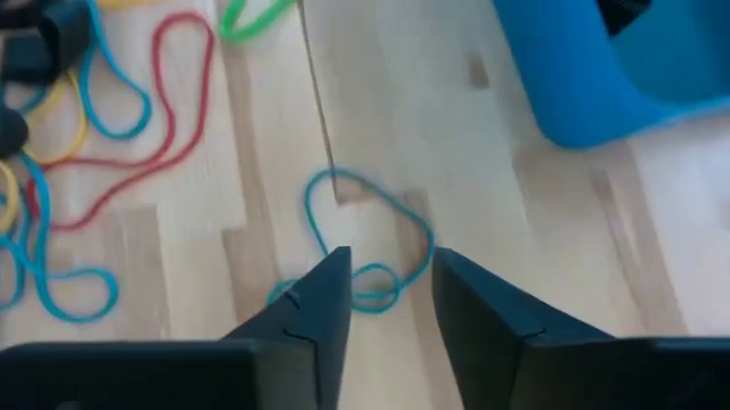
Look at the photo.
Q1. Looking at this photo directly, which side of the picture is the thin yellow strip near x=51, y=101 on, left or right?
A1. left

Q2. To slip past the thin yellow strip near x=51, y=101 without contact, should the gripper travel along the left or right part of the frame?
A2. right

